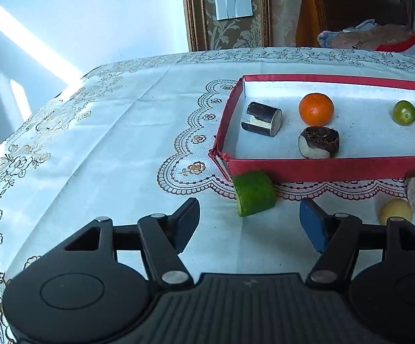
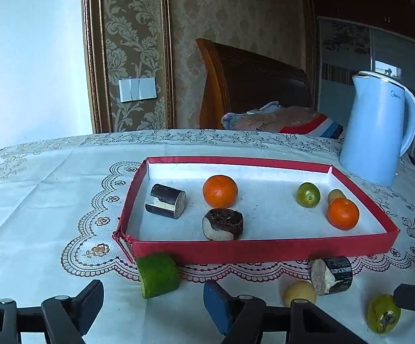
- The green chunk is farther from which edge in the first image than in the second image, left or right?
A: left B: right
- A
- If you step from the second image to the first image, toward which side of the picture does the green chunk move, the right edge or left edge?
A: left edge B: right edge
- B
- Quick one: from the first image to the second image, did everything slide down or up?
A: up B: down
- B
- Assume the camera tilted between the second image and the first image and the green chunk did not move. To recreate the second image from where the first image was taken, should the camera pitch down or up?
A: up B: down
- A
